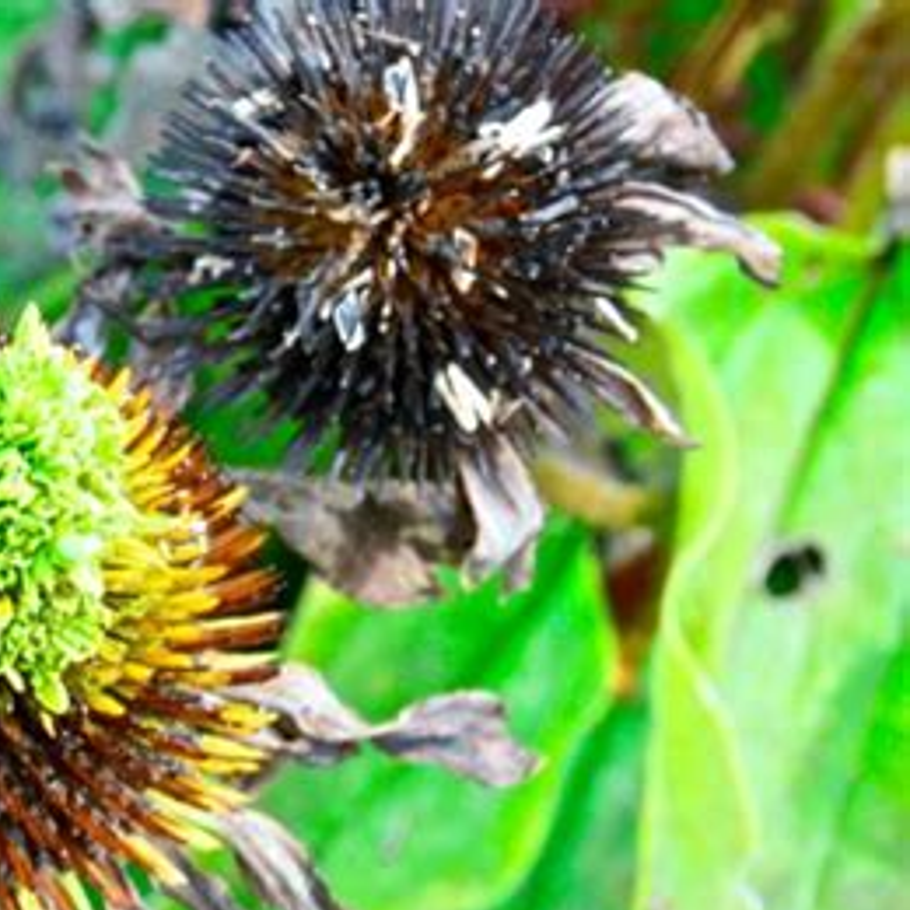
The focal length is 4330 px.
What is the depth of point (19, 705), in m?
0.228
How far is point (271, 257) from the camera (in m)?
0.240
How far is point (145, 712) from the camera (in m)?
0.234
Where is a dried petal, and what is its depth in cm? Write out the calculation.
Location: (404, 736)
Endpoints: (229, 694), (533, 754)
Apparent span = √((533 − 229)² + (754 − 694)²) = 310 px
True span ≈ 1.8 cm
Distance from the camera = focal length × true span ÷ apparent span = 4330 × 1.8 ÷ 310 = 25.1 cm
